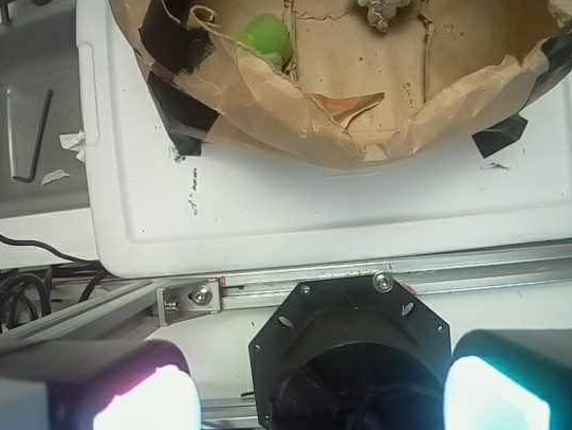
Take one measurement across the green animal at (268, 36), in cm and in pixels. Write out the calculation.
Actual size ≈ 3.6 cm
Edge pixels: (249, 22), (291, 52)
Size in the image = sqrt((291 - 249)^2 + (52 - 22)^2) = 52 px
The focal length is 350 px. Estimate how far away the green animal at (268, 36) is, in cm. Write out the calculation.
Depth = focal length * actual size / size in the image = 350 * 3.6 / 52 = 24.2 cm
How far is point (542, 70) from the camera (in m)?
0.149
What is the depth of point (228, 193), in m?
0.287
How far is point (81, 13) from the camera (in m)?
0.285
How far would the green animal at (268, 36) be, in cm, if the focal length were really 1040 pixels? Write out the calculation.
Depth = focal length * actual size / size in the image = 1040 * 3.6 / 52 = 72.0 cm
